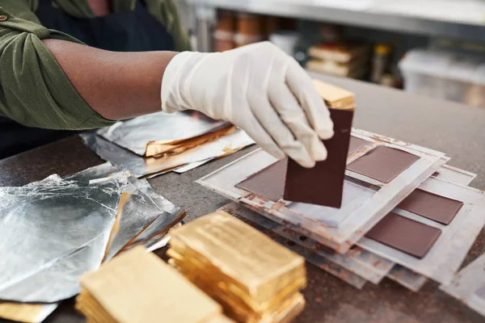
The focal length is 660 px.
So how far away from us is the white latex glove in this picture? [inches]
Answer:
27.9 inches.
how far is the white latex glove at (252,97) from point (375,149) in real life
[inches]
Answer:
8.7 inches.
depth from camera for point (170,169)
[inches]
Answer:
34.5 inches.
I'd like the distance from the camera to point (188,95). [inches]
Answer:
29.5 inches.
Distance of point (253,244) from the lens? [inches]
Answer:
25.2 inches.
